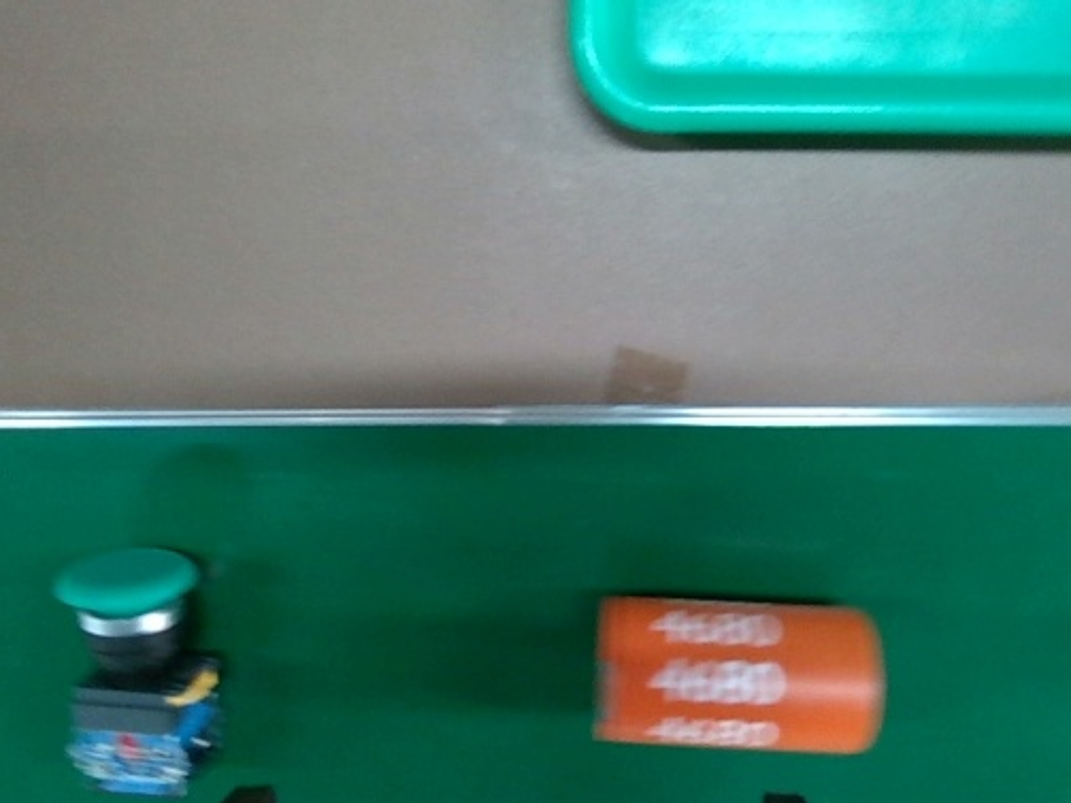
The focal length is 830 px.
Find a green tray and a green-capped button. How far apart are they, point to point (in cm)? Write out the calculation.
Green tray: at (667, 64), depth ≈ 28.2 cm
Green-capped button: at (118, 584), depth ≈ 25.7 cm
Gap across the image ≈ 24.9 cm
Depth gap = 28.2 − 25.7 = 2.5 cm
Total distance = √(gap across the image² + depth gap²) = √(24.9² + 2.5²) = 25.0 cm
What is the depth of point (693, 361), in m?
0.315
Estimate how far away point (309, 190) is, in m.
0.301
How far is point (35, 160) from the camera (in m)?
0.302
